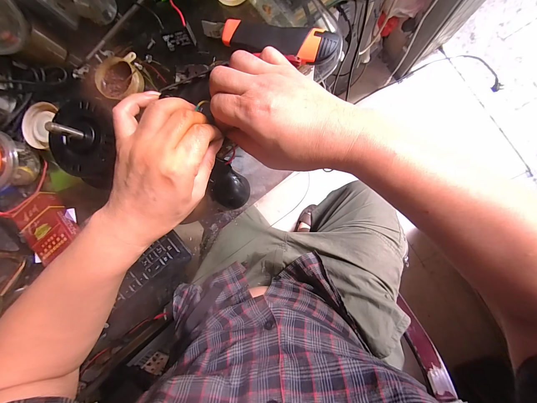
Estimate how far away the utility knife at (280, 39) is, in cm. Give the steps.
Opposite edges: (203, 32), (341, 47)
True size across the view: about 17.3 cm
Apparent size = sqrt((341 - 203)^2 + (47 - 32)^2) = 139 px
Focal length: about 230 px
Depth = focal length * true size / apparent size = 230 * 17.3 / 139 = 28.6 cm
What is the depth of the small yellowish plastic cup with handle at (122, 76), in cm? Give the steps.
Opposite edges: (96, 88), (141, 73)
True size across the view: about 6.4 cm
Apparent size = sqrt((141 - 96)^2 + (88 - 73)^2) = 47 px
Depth = focal length * true size / apparent size = 230 * 6.4 / 47 = 31.3 cm
